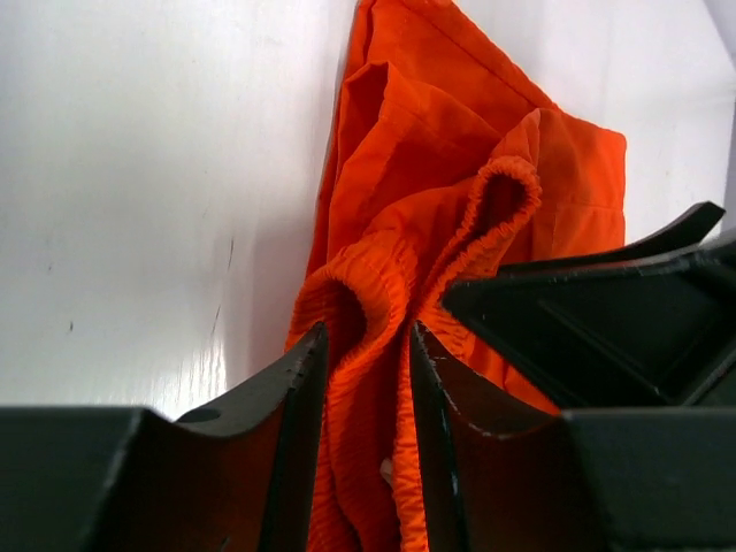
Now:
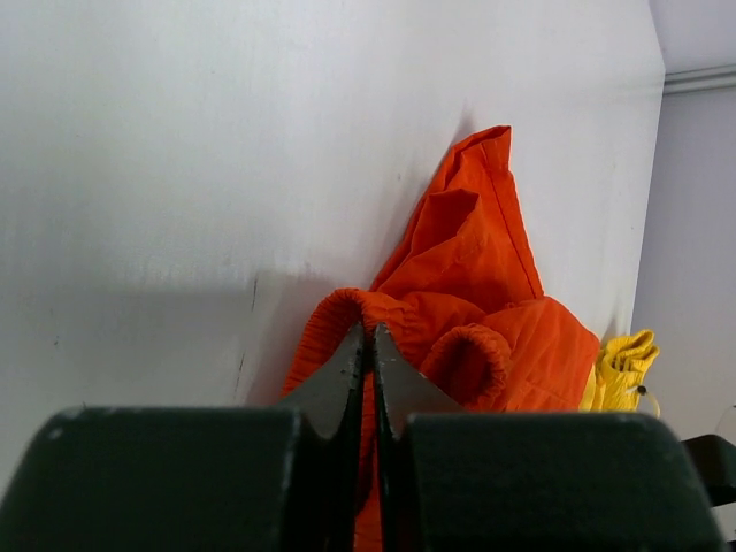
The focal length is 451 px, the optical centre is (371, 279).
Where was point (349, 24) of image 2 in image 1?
[338, 24]
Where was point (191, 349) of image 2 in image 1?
[177, 290]
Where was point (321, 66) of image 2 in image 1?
[309, 59]
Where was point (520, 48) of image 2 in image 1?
[536, 51]
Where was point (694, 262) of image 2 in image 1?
out of view
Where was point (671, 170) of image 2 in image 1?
out of view
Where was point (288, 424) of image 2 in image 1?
on the gripper
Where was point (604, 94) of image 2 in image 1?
[651, 100]
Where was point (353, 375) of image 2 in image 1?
on the gripper
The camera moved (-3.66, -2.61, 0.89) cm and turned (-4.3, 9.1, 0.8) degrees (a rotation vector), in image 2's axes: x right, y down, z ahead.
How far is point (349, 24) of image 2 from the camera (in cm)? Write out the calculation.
In image 1: (338, 24)
Lens distortion: small
Without the rotation = (338, 24) rotated by (4.3, -9.1, -0.8) degrees = (257, -29)
Disparity in x = 257 − 349 = -92 px
Pixels from centre = 257 − 371 = -114 px
Depth = (focal length × move right − pixels from centre × move ahead) / disparity = (451 × (-3.66) − (-114) × 0.89) / (-92) = (-1650.66 − (-101.46)) / (-92) = -1549.2 / (-92) = 16.8 cm
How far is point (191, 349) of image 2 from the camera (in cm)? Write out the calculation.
In image 1: (177, 290)
Lens distortion: small
Without the rotation = (177, 290) rotated by (4.3, -9.1, -0.8) degrees = (85, 259)
Disparity in x = 85 − 191 = -106 px
Pixels from centre = 85 − 371 = -286 px
Depth = (focal length × move right − pixels from centre × move ahead) / disparity = (451 × (-3.66) − (-286) × 0.89) / (-106) = (-1650.66 − (-254.54)) / (-106) = -1396.12 / (-106) = 13.2 cm
